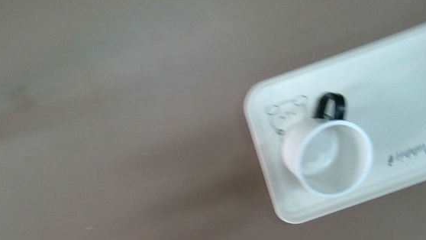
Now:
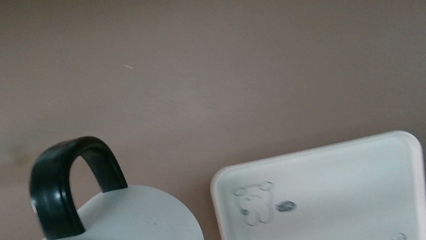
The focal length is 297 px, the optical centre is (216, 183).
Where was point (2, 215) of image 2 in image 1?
[12, 171]
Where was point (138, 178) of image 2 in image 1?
[163, 112]
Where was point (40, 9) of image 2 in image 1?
out of view
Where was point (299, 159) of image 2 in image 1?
[333, 66]
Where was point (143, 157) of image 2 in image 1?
[165, 84]
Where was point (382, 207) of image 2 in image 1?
[417, 109]
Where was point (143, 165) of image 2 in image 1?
[165, 93]
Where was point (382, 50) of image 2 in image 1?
out of view
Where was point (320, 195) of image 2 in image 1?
[355, 103]
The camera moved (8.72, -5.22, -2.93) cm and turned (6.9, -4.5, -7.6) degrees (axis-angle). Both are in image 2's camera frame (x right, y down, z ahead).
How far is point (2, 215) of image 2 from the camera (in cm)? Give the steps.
In image 1: (12, 171)
Lens distortion: small
Without the rotation = (12, 171) rotated by (-6.9, 4.5, 7.6) degrees = (46, 182)
Shift in x = 46 − 2 = 44 px
Pixels from centre = 46 − 216 = -170 px
Depth = (focal length × move right − pixels from centre × move ahead) / shift = (297 × 8.72 − (-170) × (-2.93)) / 44 = (2589.84 − 498.1) / 44 = 2091.74 / 44 = 47.5 cm
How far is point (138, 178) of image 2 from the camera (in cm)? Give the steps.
In image 1: (163, 112)
Lens distortion: small
Without the rotation = (163, 112) rotated by (-6.9, 4.5, 7.6) degrees = (195, 145)
Shift in x = 195 − 138 = 57 px
Pixels from centre = 195 − 216 = -21 px
Depth = (focal length × move right − pixels from centre × move ahead) / shift = (297 × 8.72 − (-21) × (-2.93)) / 57 = (2589.84 − 61.53) / 57 = 2528.31 / 57 = 44.4 cm
